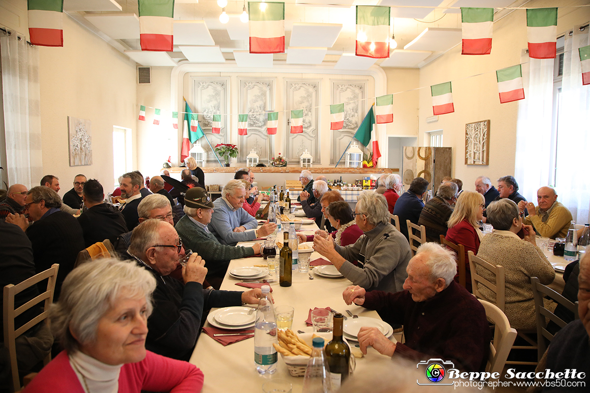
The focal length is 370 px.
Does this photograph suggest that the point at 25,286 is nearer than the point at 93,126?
Yes

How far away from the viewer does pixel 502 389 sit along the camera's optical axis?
2371mm

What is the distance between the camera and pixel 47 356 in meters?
2.18

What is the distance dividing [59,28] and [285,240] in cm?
421

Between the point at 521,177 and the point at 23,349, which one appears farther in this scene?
the point at 521,177

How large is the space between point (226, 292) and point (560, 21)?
6.67 m

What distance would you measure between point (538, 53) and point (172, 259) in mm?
5213

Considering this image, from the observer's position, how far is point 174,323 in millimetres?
1554

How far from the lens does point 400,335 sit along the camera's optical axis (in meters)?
2.67

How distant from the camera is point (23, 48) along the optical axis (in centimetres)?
562

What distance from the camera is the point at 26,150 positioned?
572 centimetres

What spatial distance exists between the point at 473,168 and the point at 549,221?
4.29 meters

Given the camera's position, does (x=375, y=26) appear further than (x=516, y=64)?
No

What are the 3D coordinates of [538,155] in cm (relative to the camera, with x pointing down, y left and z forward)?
(-70, -417, 629)

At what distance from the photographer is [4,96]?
5445mm

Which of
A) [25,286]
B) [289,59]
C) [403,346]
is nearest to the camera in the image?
[403,346]

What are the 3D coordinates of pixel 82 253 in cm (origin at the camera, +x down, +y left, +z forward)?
(36, 134, 231)

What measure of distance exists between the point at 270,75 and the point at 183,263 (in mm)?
10359

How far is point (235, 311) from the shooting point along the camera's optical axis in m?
1.87

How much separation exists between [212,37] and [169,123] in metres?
3.06

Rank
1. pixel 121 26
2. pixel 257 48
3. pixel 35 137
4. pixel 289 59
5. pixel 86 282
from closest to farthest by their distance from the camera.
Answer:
pixel 86 282, pixel 257 48, pixel 35 137, pixel 121 26, pixel 289 59

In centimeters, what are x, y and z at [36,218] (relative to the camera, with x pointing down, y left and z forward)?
(21, 246, 349)

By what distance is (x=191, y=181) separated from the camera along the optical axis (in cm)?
677
